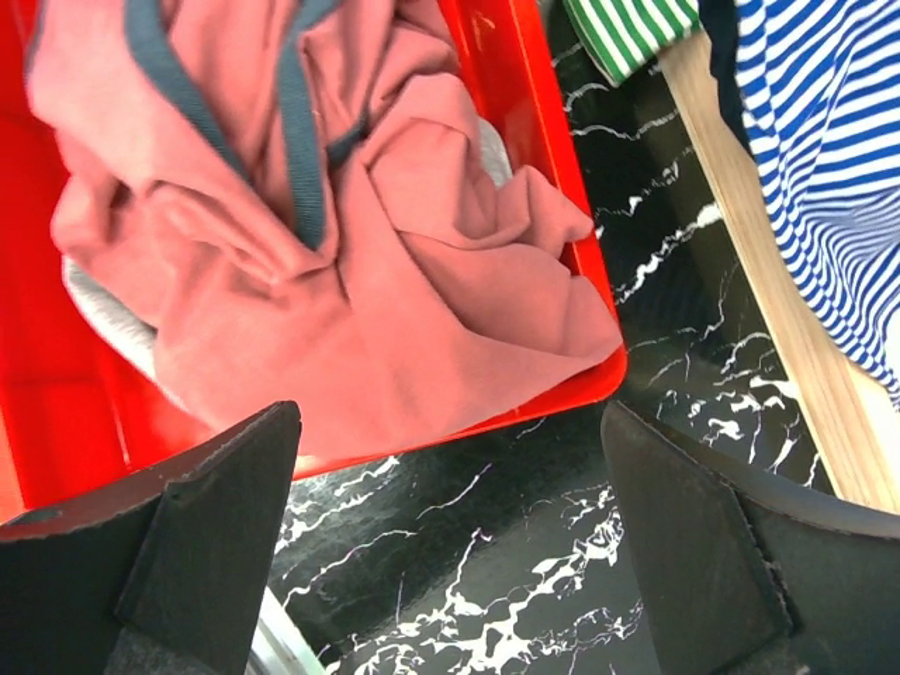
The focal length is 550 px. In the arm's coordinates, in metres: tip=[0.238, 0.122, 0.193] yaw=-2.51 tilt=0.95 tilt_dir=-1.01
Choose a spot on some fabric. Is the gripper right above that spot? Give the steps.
Fabric: at (408, 303)
Spot straight below the gripper: (434, 406)
Gap right in the picture ≈ -0.010 m
Gap up in the picture ≈ 0.040 m
Picture right, in the arm's axes = (cos(yaw), sin(yaw)) = (cos(-2.51), sin(-2.51)) = (-0.807, -0.590)
Picture up, in the arm's axes = (-sin(yaw), cos(yaw)) = (0.590, -0.807)
Move = gap right * picture right + gap up * picture up = -0.010 * (-0.807, -0.590) + 0.040 * (0.590, -0.807) = (0.032, -0.026) m
Target = tip + move = (0.238, 0.122) + (0.032, -0.026) = (0.270, 0.096) m
Length of the move = sqrt(0.032^2 + (-0.026)^2) = 0.041 m
Lined up (within 0.02 m)? 0.041 >= 0.02, so no
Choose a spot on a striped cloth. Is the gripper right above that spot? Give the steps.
Striped cloth: at (836, 90)
Spot straight below the gripper: (434, 406)
Gap right in the picture ≈ 0.165 m
Gap up in the picture ≈ 0.128 m
Picture right, in the arm's axes = (cos(yaw), sin(yaw)) = (cos(-2.51), sin(-2.51)) = (-0.807, -0.590)
Picture up, in the arm's axes = (-sin(yaw), cos(yaw)) = (0.590, -0.807)
Move = gap right * picture right + gap up * picture up = 0.165 * (-0.807, -0.590) + 0.128 * (0.590, -0.807) = (-0.058, -0.201) m
Target = tip + move = (0.238, 0.122) + (-0.058, -0.201) = (0.180, -0.079) m
Length of the move = sqrt((-0.058)^2 + (-0.201)^2) = 0.209 m
Lined up (within 0.02 m)? 0.209 >= 0.02, so no
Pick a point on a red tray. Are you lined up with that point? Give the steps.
Red tray: at (86, 422)
Spot straight below the gripper: (434, 406)
Gap right in the picture ≈ -0.179 m
Gap up in the picture ≈ -0.011 m
Picture right, in the arm's axes = (cos(yaw), sin(yaw)) = (cos(-2.51), sin(-2.51)) = (-0.807, -0.590)
Picture up, in the arm's axes = (-sin(yaw), cos(yaw)) = (0.590, -0.807)
Move = gap right * picture right + gap up * picture up = -0.179 * (-0.807, -0.590) + (-0.011) * (0.590, -0.807) = (0.138, 0.114) m
Target = tip + move = (0.238, 0.122) + (0.138, 0.114) = (0.376, 0.236) m
Length of the move = sqrt(0.138^2 + 0.114^2) = 0.179 m
Lined up (within 0.02 m)? 0.179 >= 0.02, so no
